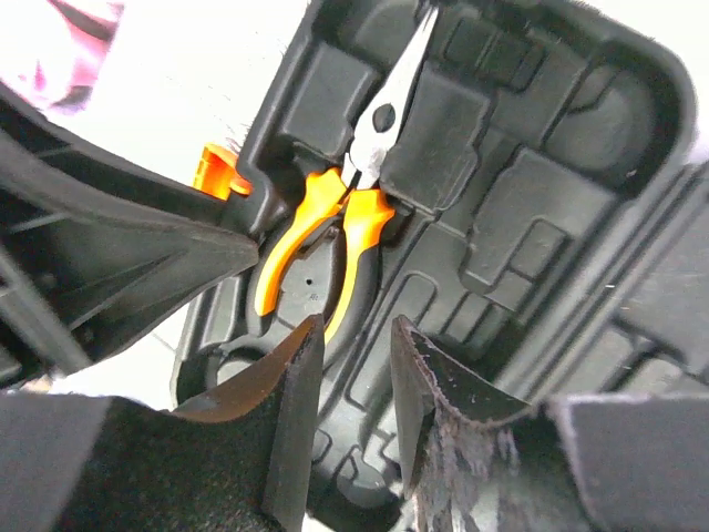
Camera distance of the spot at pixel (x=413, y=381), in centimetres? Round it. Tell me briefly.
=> The distance between the lens and the spot at pixel (x=413, y=381) is 9 centimetres.
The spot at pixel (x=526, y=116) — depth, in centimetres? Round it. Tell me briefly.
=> Measured from the camera, the spot at pixel (x=526, y=116) is 16 centimetres away.
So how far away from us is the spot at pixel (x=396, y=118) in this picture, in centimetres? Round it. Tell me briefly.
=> The spot at pixel (x=396, y=118) is at a depth of 17 centimetres.
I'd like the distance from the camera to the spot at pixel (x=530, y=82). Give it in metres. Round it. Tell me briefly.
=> The z-distance from the camera to the spot at pixel (x=530, y=82) is 0.15 metres.
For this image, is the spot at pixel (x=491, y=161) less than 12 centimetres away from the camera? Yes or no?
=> No.
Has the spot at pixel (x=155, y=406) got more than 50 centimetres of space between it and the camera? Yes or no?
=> No.
